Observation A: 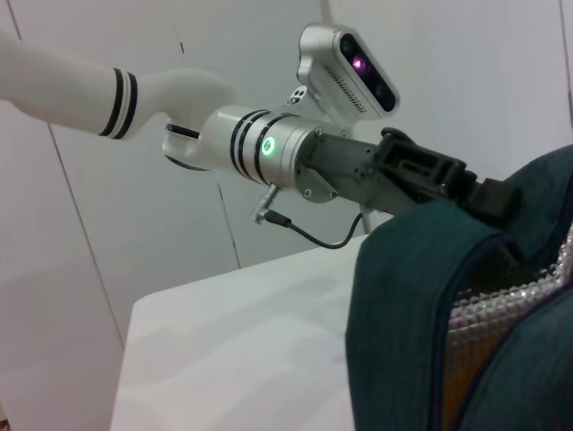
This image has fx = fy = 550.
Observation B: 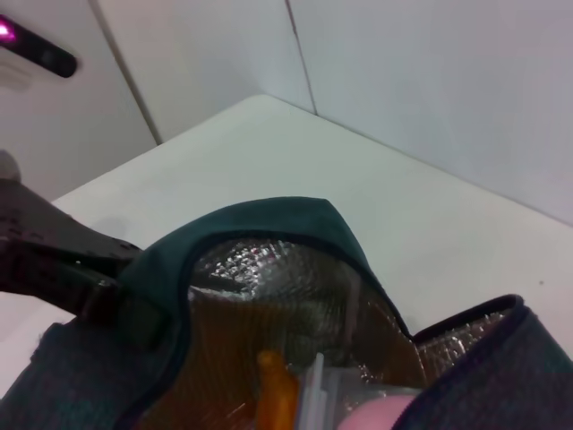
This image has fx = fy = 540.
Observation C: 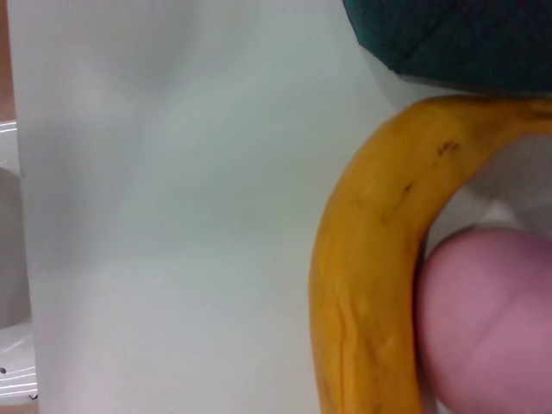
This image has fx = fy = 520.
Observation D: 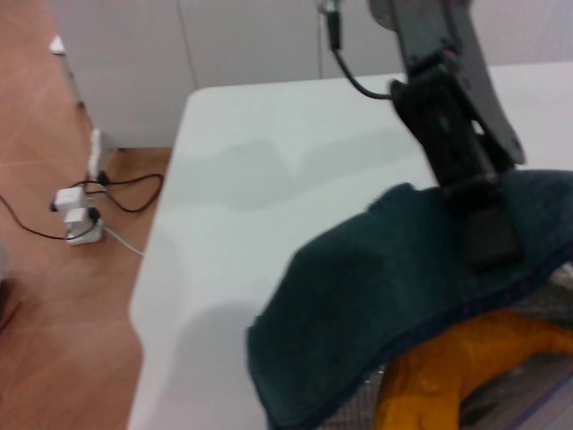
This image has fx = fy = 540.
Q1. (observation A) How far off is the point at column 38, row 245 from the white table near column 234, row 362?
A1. 1.17 m.

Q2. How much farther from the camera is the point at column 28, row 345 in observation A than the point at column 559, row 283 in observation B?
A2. 1.16 m.

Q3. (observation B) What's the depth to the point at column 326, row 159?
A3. 0.63 m.

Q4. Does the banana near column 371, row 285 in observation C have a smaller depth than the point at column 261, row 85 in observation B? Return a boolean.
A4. True

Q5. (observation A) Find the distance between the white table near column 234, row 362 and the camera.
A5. 0.53 m.

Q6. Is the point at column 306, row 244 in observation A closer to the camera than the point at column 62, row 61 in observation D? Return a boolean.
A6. True

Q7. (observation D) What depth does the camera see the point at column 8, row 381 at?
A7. 1.28 m.

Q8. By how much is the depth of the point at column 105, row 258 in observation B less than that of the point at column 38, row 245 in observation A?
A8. 1.24 m.

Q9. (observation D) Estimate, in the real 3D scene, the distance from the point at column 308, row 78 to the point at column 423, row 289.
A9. 1.43 m.

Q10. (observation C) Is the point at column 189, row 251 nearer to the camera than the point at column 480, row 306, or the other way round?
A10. The point at column 480, row 306.

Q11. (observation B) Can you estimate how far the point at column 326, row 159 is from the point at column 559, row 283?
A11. 0.29 m.

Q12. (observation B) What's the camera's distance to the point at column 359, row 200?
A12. 0.56 m.

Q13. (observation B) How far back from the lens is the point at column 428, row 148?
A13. 0.55 m.

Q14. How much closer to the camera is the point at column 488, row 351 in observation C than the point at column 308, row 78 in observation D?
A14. 1.45 m.

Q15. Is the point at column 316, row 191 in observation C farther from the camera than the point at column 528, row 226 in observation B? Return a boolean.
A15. False

